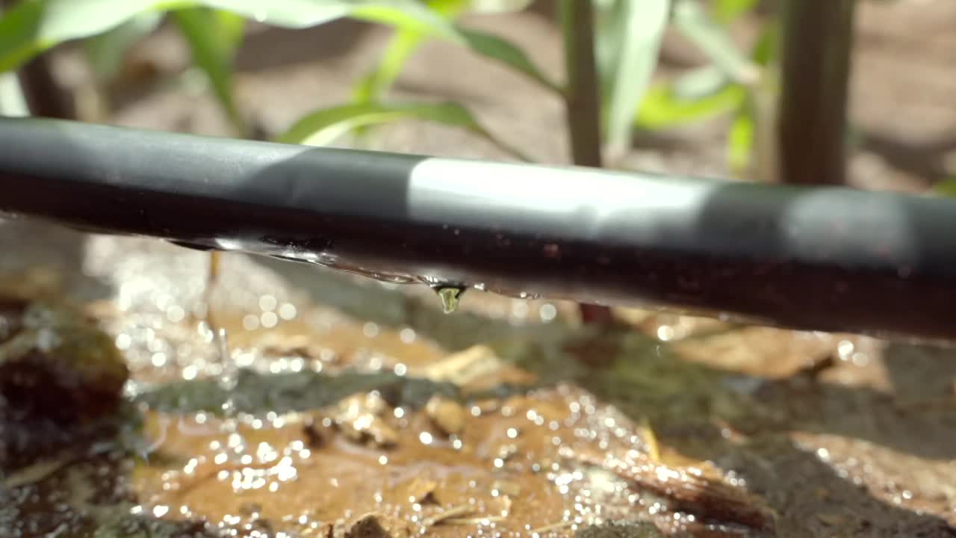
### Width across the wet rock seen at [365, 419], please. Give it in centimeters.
Around 0.9 cm.

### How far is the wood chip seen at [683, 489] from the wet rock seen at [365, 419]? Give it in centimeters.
Around 5.7 cm.

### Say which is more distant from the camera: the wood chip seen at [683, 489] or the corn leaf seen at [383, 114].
The corn leaf.

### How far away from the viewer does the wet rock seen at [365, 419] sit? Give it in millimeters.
Around 219 mm.

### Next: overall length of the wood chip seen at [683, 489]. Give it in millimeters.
Around 34 mm.

